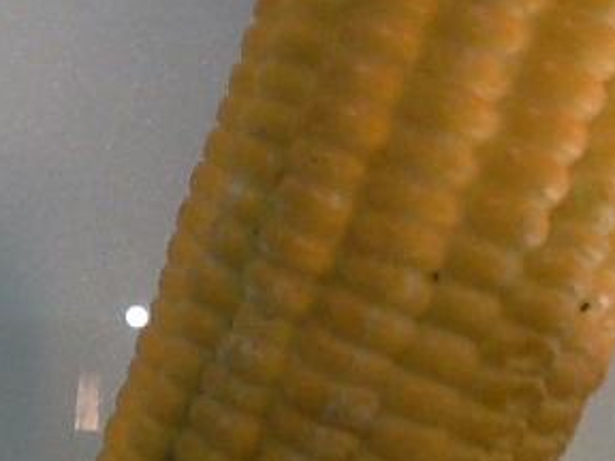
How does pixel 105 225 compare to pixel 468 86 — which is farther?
pixel 105 225

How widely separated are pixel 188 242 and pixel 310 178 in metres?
0.016

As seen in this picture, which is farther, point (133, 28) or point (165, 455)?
point (133, 28)

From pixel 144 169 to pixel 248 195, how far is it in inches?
2.12

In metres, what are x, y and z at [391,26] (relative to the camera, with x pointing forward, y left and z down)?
(0.075, -0.007, -0.017)

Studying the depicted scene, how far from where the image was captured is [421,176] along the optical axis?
0.073 metres

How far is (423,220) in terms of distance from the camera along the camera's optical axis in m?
0.073

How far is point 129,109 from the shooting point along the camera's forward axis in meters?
0.128

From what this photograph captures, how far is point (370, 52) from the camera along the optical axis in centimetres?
7.5

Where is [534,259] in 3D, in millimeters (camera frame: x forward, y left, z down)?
(74, -19, 3)

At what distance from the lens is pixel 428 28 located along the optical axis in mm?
74

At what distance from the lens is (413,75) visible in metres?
0.074

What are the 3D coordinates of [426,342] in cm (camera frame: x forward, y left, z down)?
(7.3, -1.0, 1.0)

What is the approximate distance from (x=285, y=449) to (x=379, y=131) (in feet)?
0.095

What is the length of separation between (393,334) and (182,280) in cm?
2.2

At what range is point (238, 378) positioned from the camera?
3.01 inches

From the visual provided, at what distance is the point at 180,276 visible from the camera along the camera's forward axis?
8.3cm

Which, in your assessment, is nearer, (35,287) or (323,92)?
(323,92)

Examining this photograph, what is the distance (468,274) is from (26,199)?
3.12 inches

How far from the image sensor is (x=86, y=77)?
128mm

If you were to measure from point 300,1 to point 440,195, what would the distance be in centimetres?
2.3
